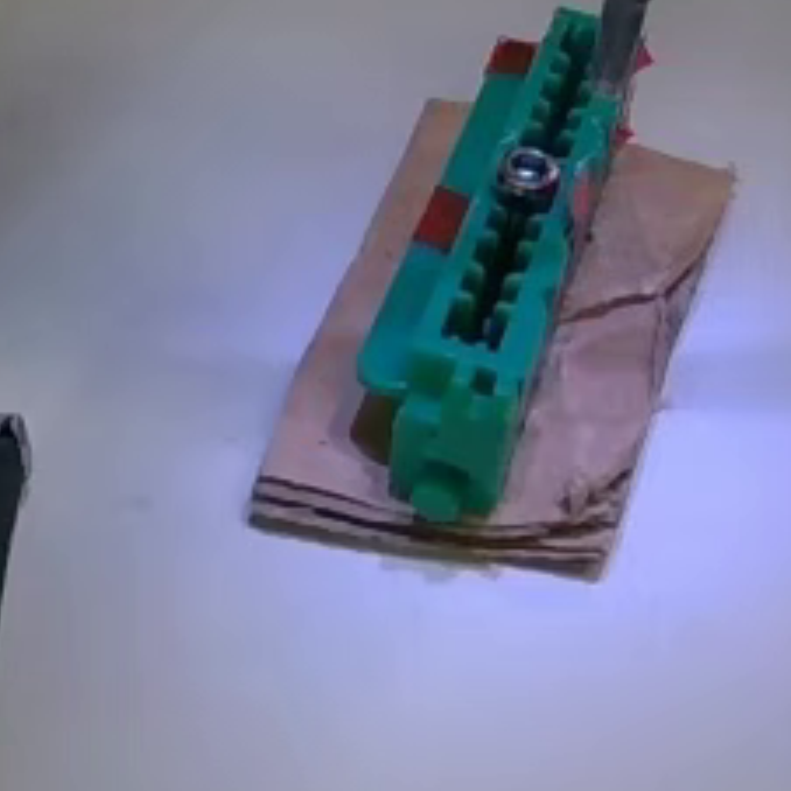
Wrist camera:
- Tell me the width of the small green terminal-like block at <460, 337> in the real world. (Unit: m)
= 0.012
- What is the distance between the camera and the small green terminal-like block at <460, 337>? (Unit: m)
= 0.096
